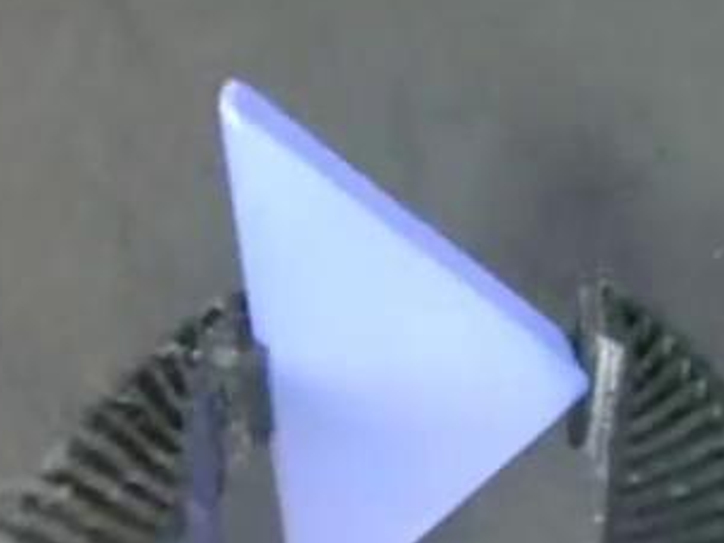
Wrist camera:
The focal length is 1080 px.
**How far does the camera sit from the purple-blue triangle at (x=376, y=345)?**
About 12.1 centimeters

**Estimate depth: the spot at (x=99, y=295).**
About 18.1 centimeters

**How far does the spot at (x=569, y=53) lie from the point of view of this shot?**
About 17.0 centimeters

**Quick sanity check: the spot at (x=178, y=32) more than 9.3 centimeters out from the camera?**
Yes

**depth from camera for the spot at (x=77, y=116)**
About 16.8 centimeters

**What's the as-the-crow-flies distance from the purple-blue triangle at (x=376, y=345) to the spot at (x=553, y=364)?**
About 2.0 centimeters

